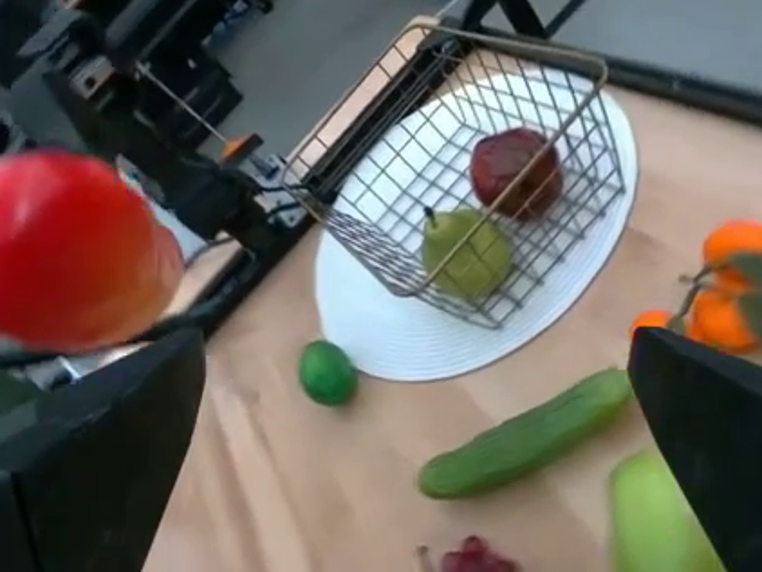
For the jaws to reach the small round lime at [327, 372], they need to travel 1.6 inches left, 9.4 inches down and 14.5 inches forward.
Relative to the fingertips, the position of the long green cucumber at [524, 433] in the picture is lower.
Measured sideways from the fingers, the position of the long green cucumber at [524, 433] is 4.0 inches right.
